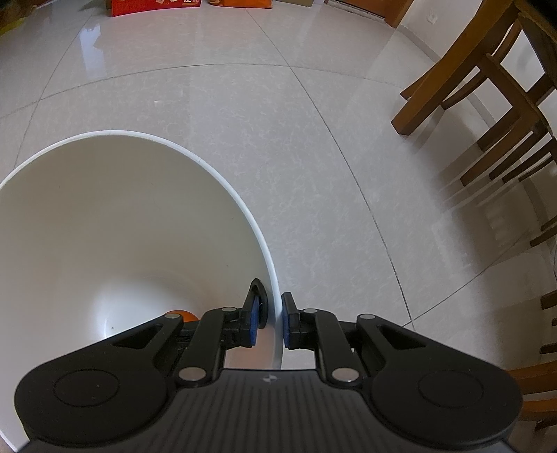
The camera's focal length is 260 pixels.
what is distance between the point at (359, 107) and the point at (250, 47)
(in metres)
roughly 0.368 metres
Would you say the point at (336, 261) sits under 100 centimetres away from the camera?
yes
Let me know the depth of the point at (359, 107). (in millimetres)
roughly 606 millimetres
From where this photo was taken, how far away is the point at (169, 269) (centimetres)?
roughly 21.0 centimetres
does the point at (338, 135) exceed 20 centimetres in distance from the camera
yes
